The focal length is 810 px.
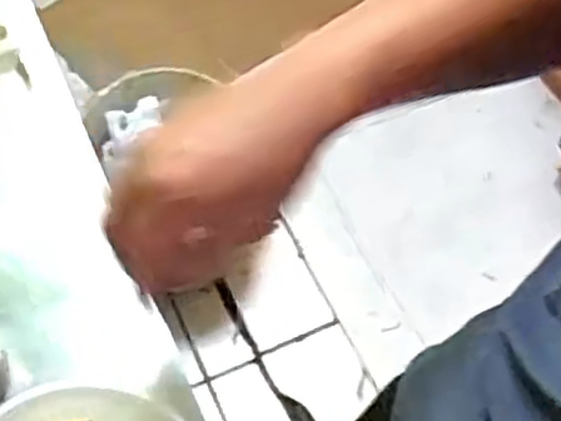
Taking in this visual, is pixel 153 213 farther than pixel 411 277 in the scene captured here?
No

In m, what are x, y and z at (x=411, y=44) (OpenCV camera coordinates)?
(0.066, -0.085, 0.421)

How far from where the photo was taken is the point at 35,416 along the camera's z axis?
0.489m

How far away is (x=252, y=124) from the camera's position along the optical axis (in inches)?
16.16

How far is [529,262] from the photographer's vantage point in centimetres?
167.2

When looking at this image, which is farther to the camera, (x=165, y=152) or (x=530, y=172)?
(x=530, y=172)

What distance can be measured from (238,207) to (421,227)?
4.219 feet

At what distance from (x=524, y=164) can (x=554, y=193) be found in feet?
0.283

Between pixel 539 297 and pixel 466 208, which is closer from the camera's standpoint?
pixel 539 297

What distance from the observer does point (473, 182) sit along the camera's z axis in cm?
167.1

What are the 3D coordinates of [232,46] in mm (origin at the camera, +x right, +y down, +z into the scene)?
(-137, -456, 2251)

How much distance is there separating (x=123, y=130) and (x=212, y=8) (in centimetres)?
91.8

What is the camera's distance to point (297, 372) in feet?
4.907

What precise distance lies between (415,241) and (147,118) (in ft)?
2.027

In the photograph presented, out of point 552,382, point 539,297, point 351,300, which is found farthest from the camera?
point 351,300

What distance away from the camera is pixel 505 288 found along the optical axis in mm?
1654

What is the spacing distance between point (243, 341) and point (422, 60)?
1102 mm

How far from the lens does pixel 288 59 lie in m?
0.427

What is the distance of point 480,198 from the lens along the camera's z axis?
1.683 m

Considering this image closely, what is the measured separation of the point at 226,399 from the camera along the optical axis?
1.472 meters

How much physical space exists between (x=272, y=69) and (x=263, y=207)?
0.240 feet

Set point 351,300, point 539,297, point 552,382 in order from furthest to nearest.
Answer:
1. point 351,300
2. point 539,297
3. point 552,382

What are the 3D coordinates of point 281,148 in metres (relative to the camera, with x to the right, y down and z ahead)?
(0.000, -0.031, 0.411)
